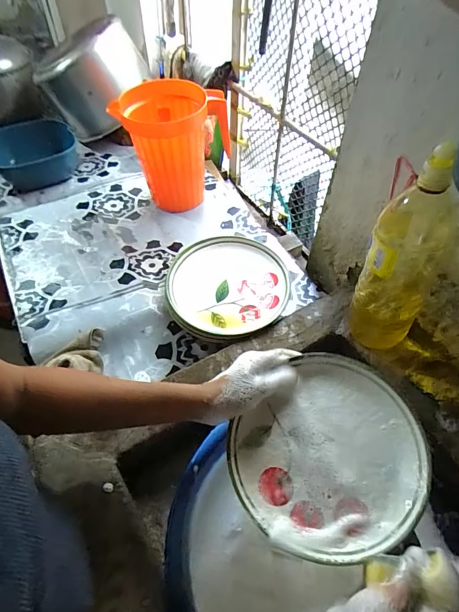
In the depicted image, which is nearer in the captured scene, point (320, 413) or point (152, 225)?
point (320, 413)

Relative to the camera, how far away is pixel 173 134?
2.218 feet

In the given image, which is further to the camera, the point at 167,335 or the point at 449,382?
the point at 167,335

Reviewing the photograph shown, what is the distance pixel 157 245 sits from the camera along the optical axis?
2.527 feet

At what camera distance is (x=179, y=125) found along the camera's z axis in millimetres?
660

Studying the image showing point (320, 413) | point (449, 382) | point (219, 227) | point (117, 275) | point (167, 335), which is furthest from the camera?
point (219, 227)

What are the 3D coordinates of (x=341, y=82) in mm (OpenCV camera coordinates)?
(177, -354, 562)

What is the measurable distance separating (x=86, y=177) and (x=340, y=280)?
0.728 m

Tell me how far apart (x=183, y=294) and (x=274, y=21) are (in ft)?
1.675

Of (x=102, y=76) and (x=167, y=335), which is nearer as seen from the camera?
(x=167, y=335)

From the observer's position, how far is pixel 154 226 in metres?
0.807

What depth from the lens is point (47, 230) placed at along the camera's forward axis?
30.74 inches

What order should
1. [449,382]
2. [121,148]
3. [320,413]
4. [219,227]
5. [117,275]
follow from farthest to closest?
[121,148] → [219,227] → [117,275] → [449,382] → [320,413]

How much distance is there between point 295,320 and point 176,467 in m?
0.297

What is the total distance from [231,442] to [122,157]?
0.893m

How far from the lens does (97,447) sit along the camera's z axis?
0.468 meters

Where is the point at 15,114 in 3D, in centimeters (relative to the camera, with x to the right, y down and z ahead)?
(-64.1, -57.5, 106.6)

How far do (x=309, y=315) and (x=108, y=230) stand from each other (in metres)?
0.473

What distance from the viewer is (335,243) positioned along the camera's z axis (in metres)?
0.632

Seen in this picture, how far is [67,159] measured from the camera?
922 millimetres

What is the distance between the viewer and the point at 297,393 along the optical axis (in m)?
0.444

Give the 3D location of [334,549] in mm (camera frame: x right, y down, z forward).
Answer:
(105, 244, 355)

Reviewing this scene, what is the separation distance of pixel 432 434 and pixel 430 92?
0.429 metres
